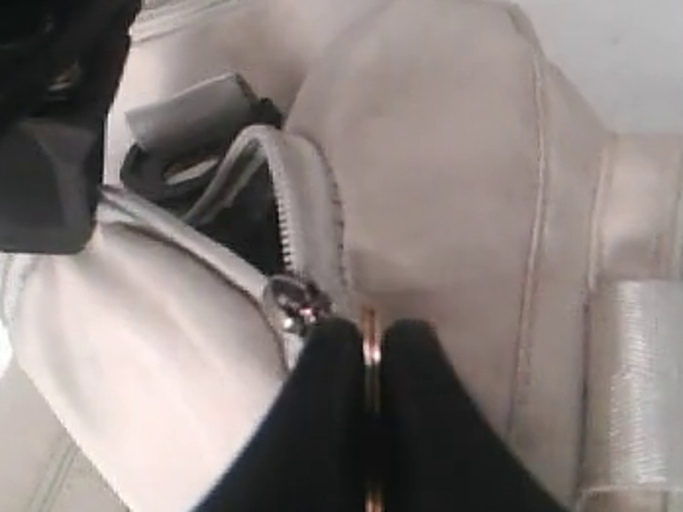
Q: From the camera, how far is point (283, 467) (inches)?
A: 3.4 inches
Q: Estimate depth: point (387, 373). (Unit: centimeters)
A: 10.3 centimeters
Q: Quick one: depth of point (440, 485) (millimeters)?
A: 83 millimeters
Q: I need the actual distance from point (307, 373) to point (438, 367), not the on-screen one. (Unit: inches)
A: 0.6 inches
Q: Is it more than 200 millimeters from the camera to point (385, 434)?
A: no
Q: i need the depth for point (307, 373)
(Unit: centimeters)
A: 10.3 centimeters
